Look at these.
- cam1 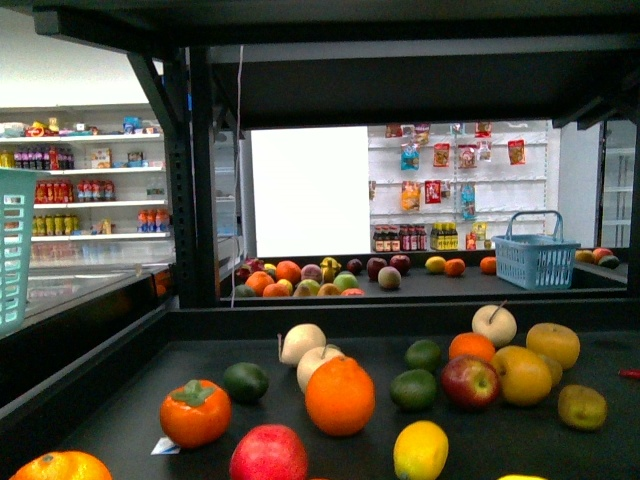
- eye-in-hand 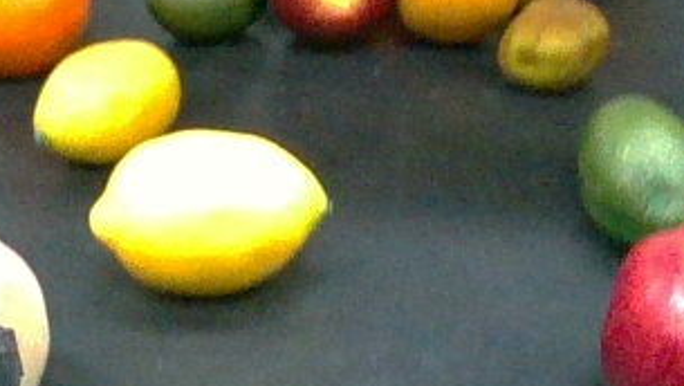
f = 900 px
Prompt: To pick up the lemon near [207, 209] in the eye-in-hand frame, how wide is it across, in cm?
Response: 8.3 centimetres

